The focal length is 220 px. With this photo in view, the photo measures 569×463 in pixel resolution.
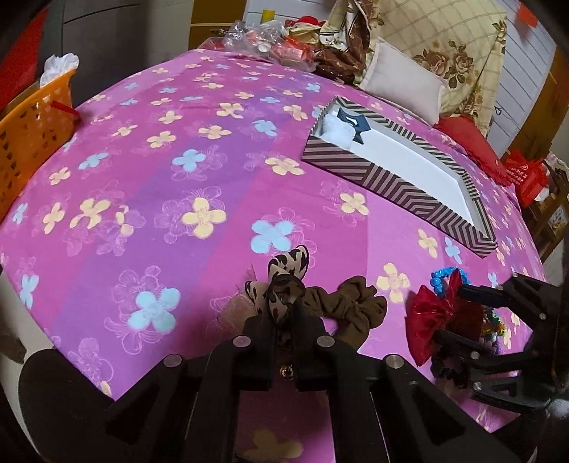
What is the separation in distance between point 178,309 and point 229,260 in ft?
0.177

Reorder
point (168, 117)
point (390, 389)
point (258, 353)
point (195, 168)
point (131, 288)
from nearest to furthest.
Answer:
1. point (390, 389)
2. point (258, 353)
3. point (131, 288)
4. point (195, 168)
5. point (168, 117)

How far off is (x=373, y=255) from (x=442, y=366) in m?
0.129

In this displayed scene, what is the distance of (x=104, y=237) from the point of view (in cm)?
14.8

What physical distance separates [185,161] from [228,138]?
0.222ft

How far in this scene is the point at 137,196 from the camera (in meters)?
0.181

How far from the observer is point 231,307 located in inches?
5.50

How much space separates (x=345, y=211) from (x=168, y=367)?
0.682 ft

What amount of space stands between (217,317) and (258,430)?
8.2 centimetres

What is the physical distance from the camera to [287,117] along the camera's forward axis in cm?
33.3

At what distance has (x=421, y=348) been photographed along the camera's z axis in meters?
0.142

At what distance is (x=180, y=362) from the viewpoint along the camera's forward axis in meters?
0.062

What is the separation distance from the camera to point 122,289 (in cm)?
12.9

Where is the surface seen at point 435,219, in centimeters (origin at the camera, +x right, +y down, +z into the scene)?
(19.7, -1.8, 24.3)

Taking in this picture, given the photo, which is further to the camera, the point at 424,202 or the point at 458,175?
the point at 458,175

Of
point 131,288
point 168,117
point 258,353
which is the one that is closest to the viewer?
point 258,353

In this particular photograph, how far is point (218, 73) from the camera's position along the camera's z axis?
43.9 cm

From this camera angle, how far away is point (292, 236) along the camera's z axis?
0.629 ft

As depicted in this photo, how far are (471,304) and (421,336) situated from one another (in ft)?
0.239

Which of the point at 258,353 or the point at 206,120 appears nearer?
the point at 258,353

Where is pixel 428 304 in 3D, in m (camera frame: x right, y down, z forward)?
(0.126, 0.062, 0.159)

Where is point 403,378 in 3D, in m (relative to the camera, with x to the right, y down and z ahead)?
(0.038, 0.046, 0.052)

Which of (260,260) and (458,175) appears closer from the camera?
(260,260)
